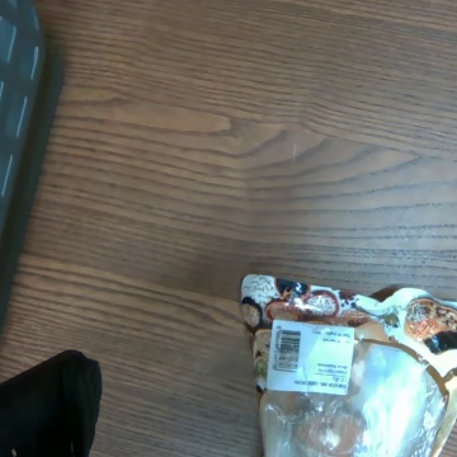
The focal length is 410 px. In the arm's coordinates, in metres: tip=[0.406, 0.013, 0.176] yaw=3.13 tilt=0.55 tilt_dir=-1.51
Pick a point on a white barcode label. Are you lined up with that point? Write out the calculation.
White barcode label: at (288, 345)
Spot straight below the gripper: (300, 308)
Error right in the image ≈ -0.007 m
Error up in the image ≈ -0.021 m
Image right, in the arm's axes = (cos(yaw), sin(yaw)) = (cos(3.13), sin(3.13)) = (-1.000, 0.012)
Image up, in the arm's axes = (-sin(yaw), cos(yaw)) = (-0.012, -1.000)
Move = error right × image right + error up × image up = -0.007 × (-1.000, 0.012) + (-0.021) × (-0.012, -1.000) = (0.007, 0.021) m
New position = tip + move = (0.406, 0.013) + (0.007, 0.021) = (0.413, 0.034) m
Length of the move = √(0.007² + 0.021²) = 0.022 m
Lined up (within 0.02 m)? 0.022 ≥ 0.02, so no
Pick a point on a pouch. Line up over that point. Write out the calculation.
Pouch: at (353, 380)
Spot straight below the gripper: (300, 308)
Error right in the image ≈ 0.032 m
Error up in the image ≈ -0.043 m
Image right, in the arm's axes = (cos(yaw), sin(yaw)) = (cos(3.13), sin(3.13)) = (-1.000, 0.012)
Image up, in the arm's axes = (-sin(yaw), cos(yaw)) = (-0.012, -1.000)
Move = error right × image right + error up × image up = 0.032 × (-1.000, 0.012) + (-0.043) × (-0.012, -1.000) = (-0.031, 0.043) m
New position = tip + move = (0.406, 0.013) + (-0.031, 0.043) = (0.375, 0.056) m
Length of the move = √((-0.031)² + 0.043²) = 0.053 m
Lined up already (within 0.02 m)? 0.053 ≥ 0.02, so no
